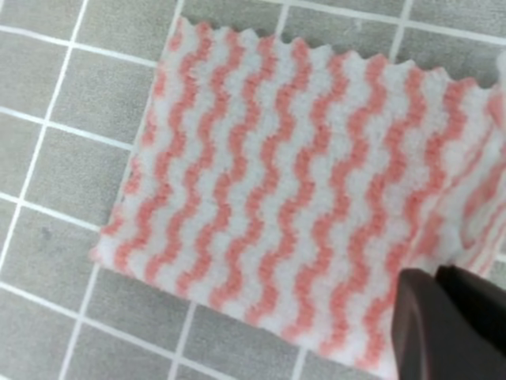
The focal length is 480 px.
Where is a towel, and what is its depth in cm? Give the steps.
Pixel: (301, 173)
Opposite edges: (267, 329), (363, 58)
Span in the image = sqrt((363 - 267)^2 + (329 - 58)^2) = 288 px
True span ≈ 11.0 cm
Distance = focal length * true span / span in the image = 480 * 11.0 / 288 = 18.3 cm
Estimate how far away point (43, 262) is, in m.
0.210
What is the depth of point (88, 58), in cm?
21.6
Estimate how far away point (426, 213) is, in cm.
17.4
